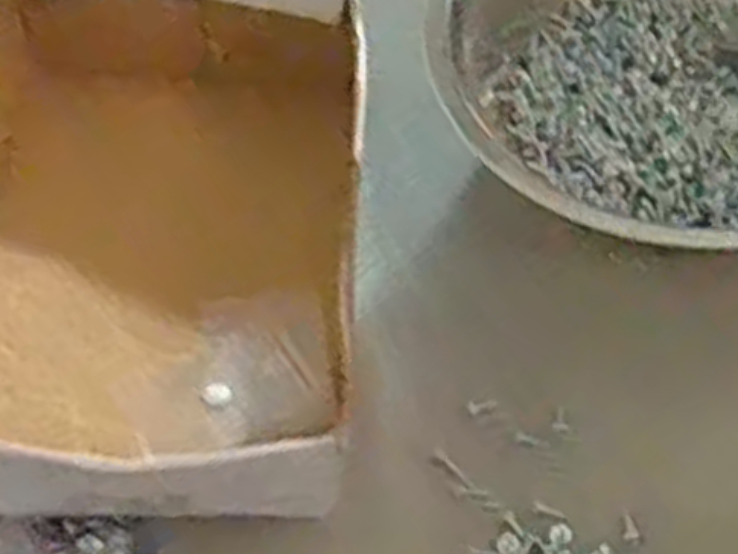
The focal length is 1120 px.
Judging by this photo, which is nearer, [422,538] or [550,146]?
[422,538]

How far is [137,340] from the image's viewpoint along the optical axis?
19.90 inches

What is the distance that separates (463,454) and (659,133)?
181mm

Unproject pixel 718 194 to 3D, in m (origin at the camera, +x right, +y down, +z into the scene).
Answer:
(0.159, -0.038, 0.491)

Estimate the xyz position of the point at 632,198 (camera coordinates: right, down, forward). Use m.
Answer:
(0.121, -0.036, 0.501)

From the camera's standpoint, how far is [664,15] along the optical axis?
22.23 inches

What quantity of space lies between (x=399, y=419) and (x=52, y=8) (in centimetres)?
24.8

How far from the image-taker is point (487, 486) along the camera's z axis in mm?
449

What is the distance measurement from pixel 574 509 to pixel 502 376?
66mm

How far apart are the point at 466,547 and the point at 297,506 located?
6.8 cm

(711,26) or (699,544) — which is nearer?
(699,544)

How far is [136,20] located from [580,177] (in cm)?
21.9

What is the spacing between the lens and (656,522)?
428 mm

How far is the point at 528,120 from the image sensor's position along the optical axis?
530 millimetres

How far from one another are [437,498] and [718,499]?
0.368ft

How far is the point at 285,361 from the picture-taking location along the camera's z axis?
0.505 meters

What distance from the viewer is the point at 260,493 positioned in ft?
1.507

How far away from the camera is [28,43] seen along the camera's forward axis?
0.548 m

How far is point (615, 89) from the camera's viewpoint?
0.539 m

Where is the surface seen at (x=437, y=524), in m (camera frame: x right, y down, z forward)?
(0.028, 0.096, 0.445)
